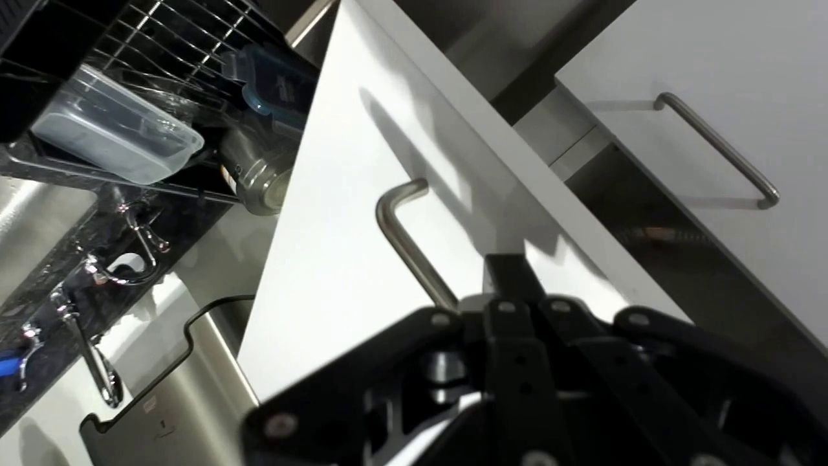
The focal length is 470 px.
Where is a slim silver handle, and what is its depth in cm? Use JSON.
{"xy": [668, 99], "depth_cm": 34.4}
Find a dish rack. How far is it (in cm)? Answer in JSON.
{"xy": [165, 39], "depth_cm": 59.5}
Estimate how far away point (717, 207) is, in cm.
34.4
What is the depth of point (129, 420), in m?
0.686
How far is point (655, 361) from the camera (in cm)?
11.2
